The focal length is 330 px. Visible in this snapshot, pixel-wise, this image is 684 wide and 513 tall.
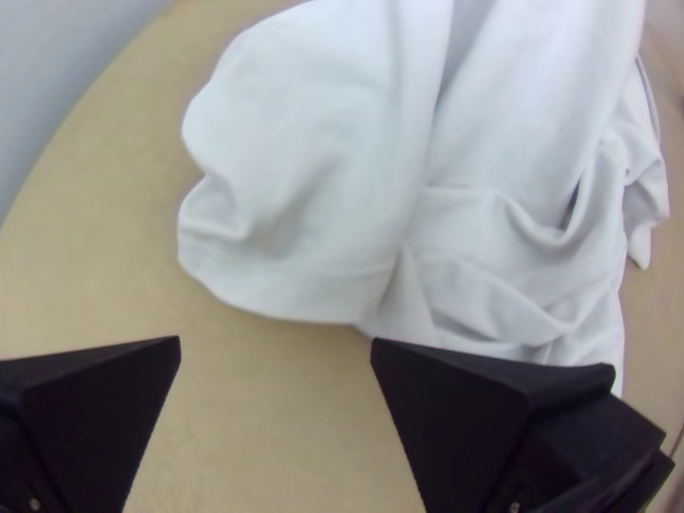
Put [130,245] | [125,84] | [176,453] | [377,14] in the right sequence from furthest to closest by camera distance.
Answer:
1. [125,84]
2. [130,245]
3. [176,453]
4. [377,14]

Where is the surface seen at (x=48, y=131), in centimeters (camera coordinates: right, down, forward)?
(-33.0, -15.4, 24.6)

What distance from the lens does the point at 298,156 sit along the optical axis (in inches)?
5.55

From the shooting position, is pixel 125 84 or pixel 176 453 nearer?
pixel 176 453

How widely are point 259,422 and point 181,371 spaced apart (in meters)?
0.062

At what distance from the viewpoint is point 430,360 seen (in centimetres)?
7.5

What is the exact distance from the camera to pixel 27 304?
198 mm

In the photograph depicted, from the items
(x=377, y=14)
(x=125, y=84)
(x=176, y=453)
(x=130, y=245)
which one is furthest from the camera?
(x=125, y=84)

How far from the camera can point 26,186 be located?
223 millimetres

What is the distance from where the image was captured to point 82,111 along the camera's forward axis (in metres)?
0.235

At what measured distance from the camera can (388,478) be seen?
172 mm

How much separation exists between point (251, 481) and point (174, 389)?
0.269 ft

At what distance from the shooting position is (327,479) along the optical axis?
0.567 ft

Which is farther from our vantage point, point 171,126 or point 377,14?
point 171,126

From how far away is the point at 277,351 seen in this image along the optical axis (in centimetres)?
18.9

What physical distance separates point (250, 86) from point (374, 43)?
0.067 m

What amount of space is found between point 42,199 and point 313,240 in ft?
0.949

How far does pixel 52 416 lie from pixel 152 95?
28.5 cm

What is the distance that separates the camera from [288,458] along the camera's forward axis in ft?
0.577

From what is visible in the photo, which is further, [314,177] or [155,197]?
[155,197]

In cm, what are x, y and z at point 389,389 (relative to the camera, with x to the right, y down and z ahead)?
(1.6, 4.1, 9.6)

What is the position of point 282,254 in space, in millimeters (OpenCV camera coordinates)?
(-28, -1, 153)

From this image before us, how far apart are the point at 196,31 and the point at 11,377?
0.334 metres
